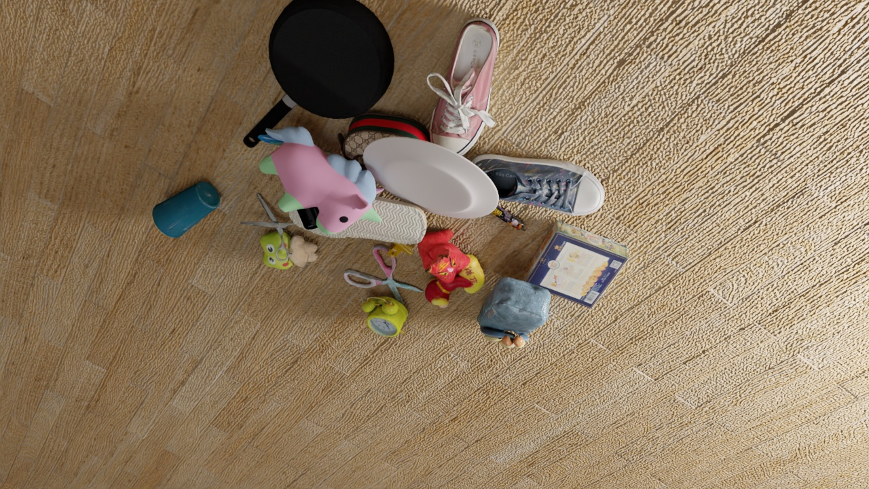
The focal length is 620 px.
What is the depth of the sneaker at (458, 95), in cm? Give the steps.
Edges: (470, 20), (462, 155)
True size across the view ≈ 21.2 cm
Size in the image = √((470 − 462)² + (155 − 20)²) = 135 px
Distance from the camera = focal length × true size ÷ size in the image = 620 × 21.2 ÷ 135 = 97.4 cm
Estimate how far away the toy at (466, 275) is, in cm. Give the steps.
Edges: (429, 301), (479, 262)
True size across the view ≈ 12.7 cm
Size in the image = √((479 − 429)² + (301 − 262)²) = 63 px
Distance from the camera = focal length × true size ÷ size in the image = 620 × 12.7 ÷ 63 = 125.0 cm
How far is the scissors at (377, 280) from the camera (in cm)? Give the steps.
Edges: (378, 245), (417, 292)
True size across the view ≈ 12.9 cm
Size in the image = √((417 − 378)² + (292 − 245)²) = 61 px
Distance from the camera = focal length × true size ÷ size in the image = 620 × 12.9 ÷ 61 = 131.1 cm
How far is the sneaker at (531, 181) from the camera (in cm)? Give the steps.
Edges: (474, 163), (604, 192)
True size across the view ≈ 22.4 cm
Size in the image = √((604 − 474)² + (192 − 163)²) = 133 px
Distance from the camera = focal length × true size ÷ size in the image = 620 × 22.4 ÷ 133 = 104.4 cm
